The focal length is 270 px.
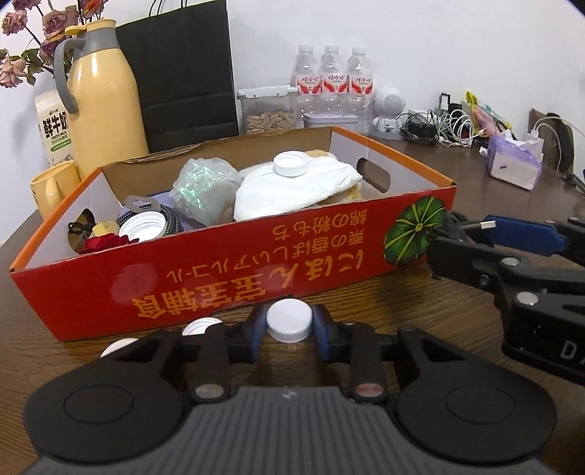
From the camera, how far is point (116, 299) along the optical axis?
0.138m

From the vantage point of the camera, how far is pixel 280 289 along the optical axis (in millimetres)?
174

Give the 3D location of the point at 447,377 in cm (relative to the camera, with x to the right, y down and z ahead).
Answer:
(4.1, 3.5, 5.7)

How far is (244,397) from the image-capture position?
2.23 inches

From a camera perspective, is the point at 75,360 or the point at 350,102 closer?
the point at 75,360

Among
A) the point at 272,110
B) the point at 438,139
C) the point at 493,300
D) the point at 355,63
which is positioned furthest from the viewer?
the point at 438,139

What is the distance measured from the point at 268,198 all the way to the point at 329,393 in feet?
0.507

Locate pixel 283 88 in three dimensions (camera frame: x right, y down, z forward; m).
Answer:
(-0.014, -0.279, 0.435)

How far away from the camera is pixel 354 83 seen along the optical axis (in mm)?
529

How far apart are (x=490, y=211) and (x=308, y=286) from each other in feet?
0.942

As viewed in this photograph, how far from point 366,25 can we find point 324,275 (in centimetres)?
65.3

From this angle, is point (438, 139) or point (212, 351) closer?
point (212, 351)

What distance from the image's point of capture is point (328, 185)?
20.3 cm

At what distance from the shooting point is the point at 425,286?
0.623 ft

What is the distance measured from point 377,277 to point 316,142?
0.230m

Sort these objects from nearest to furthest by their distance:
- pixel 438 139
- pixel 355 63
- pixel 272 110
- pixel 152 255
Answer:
pixel 152 255 → pixel 272 110 → pixel 355 63 → pixel 438 139

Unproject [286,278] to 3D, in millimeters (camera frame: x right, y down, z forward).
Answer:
(-3, 21, 170)

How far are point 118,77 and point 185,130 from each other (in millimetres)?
187

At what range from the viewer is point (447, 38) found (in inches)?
19.94

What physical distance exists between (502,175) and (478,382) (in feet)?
1.648

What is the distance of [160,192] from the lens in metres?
0.327

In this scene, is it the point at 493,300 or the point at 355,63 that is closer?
the point at 493,300

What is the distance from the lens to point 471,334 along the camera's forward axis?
14.8cm
